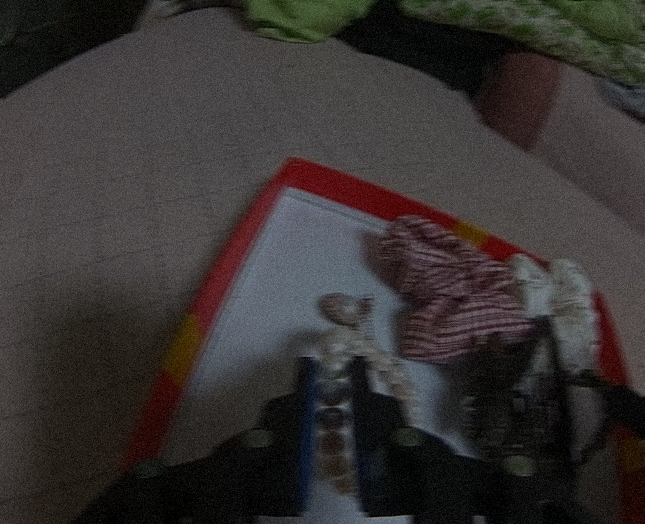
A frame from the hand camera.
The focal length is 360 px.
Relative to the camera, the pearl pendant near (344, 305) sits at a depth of 0.169 meters.
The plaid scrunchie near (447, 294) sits 0.169 meters from the camera.
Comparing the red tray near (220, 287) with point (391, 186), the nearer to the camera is the red tray near (220, 287).
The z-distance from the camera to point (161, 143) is 0.241 meters.
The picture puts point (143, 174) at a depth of 0.213 meters.
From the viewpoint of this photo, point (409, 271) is 0.179 meters away.
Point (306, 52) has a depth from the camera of 0.423 meters.
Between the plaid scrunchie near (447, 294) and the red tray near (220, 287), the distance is 0.107 meters.
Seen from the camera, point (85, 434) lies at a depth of 0.108 meters.
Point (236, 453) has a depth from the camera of 0.072 meters.
